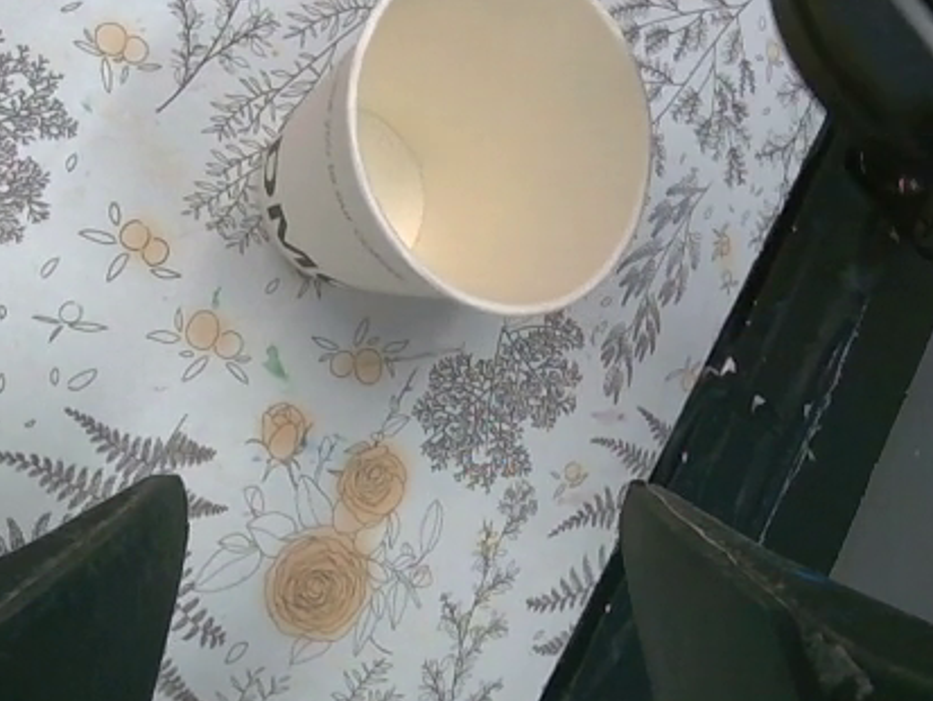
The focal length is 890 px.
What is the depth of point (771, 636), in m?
0.089
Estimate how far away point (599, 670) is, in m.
0.382
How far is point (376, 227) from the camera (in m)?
0.204
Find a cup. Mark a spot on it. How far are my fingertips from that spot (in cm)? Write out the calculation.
Where the fingertips would meet: pixel (403, 502), depth ≈ 14.9 cm
Cup: pixel (466, 159), depth ≈ 28.8 cm
Forward = object depth − fingertip depth = 28.8 − 14.9 = 13.9 cm
Right of the fingertips ≈ 1.9 cm
Down from the fingertips ≈ -9.4 cm
Straight-line distance = √(forward² + right² + down²) = √(13.9² + 1.9² + (-9.4)²) = 16.9 cm
